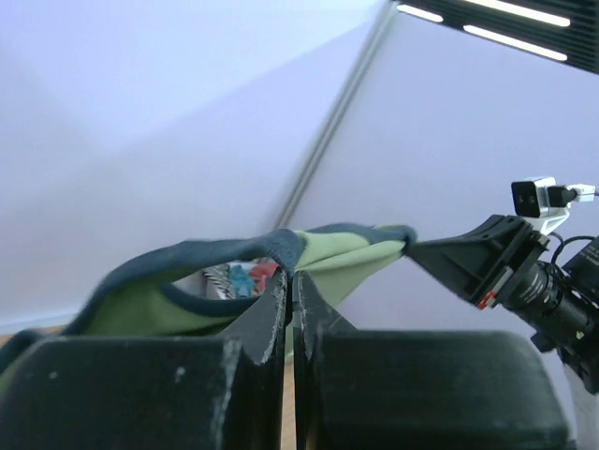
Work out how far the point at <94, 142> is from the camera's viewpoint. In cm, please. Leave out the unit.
65
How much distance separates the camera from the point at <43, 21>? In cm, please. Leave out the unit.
51
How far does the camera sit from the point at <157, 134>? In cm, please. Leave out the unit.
72
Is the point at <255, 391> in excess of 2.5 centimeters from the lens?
Yes.
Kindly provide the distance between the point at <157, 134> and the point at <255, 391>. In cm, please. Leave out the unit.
75
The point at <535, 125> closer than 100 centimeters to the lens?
Yes.
